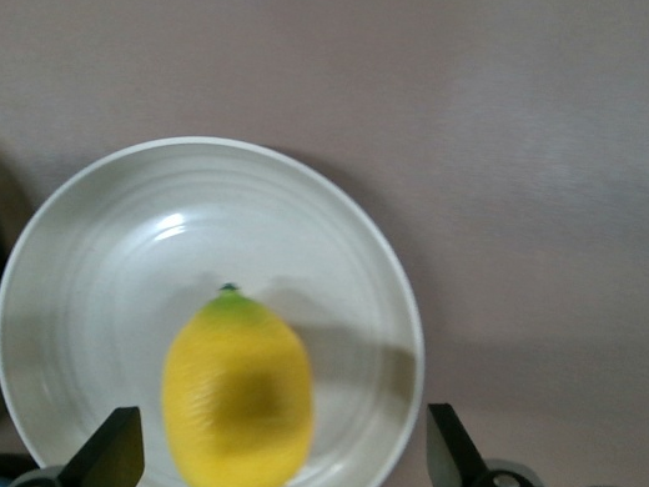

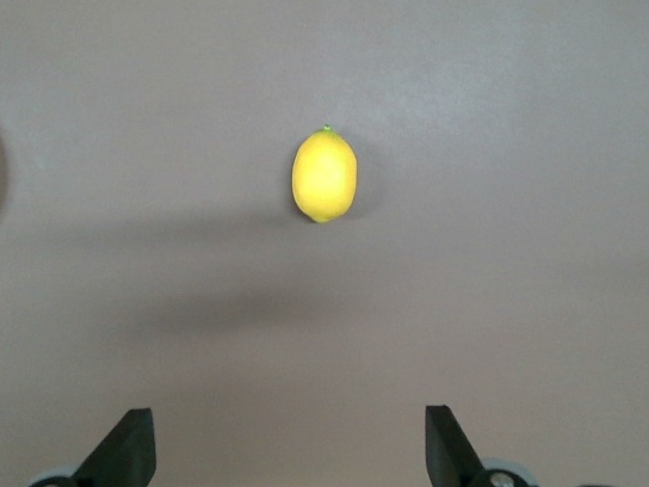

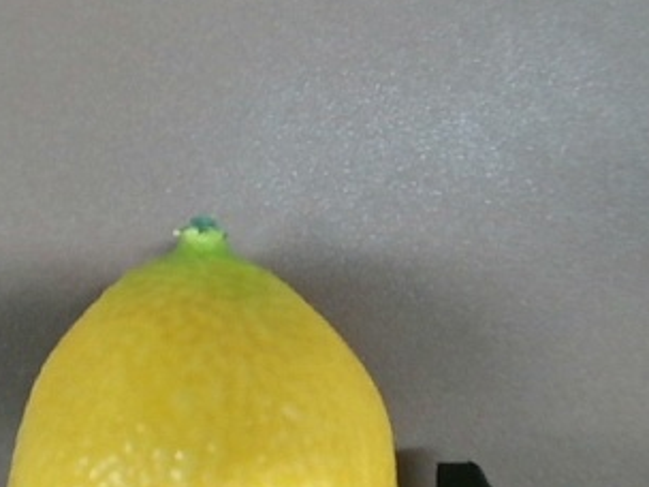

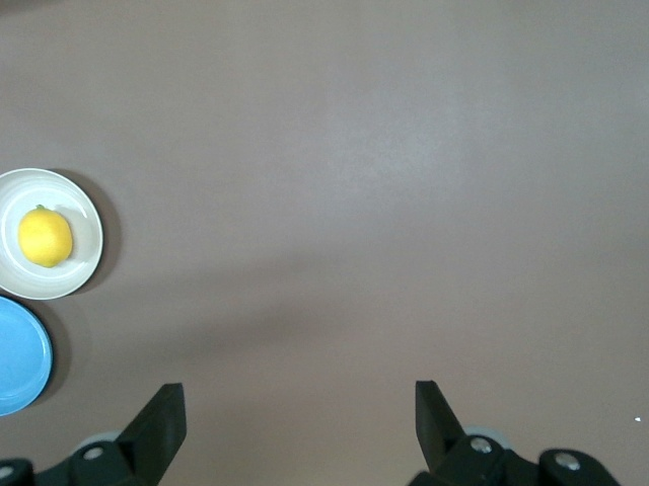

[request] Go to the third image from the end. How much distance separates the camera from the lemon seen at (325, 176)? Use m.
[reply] ~0.427 m
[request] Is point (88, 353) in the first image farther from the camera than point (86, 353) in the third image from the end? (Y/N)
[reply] N
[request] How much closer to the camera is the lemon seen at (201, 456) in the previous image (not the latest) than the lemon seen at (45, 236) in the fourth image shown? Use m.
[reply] 0.445 m
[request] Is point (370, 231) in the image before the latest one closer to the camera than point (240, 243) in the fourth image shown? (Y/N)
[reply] Y
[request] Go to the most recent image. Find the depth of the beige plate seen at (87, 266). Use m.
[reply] ~0.602 m
